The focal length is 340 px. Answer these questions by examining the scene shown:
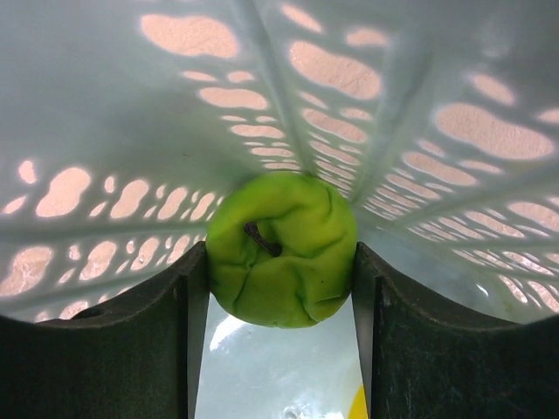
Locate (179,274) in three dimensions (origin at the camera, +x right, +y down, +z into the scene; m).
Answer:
(-0.032, 0.019, 0.105)

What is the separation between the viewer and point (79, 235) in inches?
3.89

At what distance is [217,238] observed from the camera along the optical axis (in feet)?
0.416

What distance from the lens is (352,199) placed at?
15.4cm

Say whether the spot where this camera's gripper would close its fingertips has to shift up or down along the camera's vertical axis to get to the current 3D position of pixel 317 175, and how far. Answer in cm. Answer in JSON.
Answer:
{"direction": "up", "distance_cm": 3.2}

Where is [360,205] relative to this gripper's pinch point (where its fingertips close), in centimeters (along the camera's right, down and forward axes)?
(3.6, -2.0, 0.8)

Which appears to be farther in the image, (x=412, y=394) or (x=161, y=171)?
(x=161, y=171)

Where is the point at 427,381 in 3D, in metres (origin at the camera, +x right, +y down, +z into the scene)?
(0.030, 0.035, 0.071)

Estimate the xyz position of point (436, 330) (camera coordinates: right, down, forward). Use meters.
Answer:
(0.029, 0.023, 0.066)

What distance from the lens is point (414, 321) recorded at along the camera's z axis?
0.078 meters

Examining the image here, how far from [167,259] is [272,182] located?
2.32 inches

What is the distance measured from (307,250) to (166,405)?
0.064 metres

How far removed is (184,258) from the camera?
12.2 cm

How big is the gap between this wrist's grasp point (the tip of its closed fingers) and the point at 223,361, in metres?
0.089

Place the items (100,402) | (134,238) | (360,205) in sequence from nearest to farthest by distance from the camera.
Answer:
1. (100,402)
2. (134,238)
3. (360,205)

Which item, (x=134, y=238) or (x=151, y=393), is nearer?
(x=151, y=393)

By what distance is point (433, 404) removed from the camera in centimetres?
7.3

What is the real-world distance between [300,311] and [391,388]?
43 mm

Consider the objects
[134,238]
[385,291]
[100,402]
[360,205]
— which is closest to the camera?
[100,402]

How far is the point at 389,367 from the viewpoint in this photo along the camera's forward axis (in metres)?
0.096

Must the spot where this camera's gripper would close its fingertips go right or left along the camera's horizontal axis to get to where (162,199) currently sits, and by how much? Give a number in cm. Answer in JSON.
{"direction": "left", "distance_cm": 4.2}

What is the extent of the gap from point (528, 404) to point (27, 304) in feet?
0.375

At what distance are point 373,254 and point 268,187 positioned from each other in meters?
0.046

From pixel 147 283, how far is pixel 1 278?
0.034 m

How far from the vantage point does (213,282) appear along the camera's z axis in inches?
5.16

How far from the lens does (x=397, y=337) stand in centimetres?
8.9

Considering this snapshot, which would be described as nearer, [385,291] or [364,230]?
[385,291]
